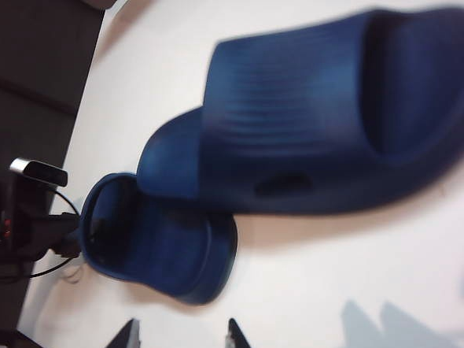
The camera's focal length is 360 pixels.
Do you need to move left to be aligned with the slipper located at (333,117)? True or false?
false
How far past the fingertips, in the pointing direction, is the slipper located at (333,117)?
Roughly 0.117 metres ahead of the tips.
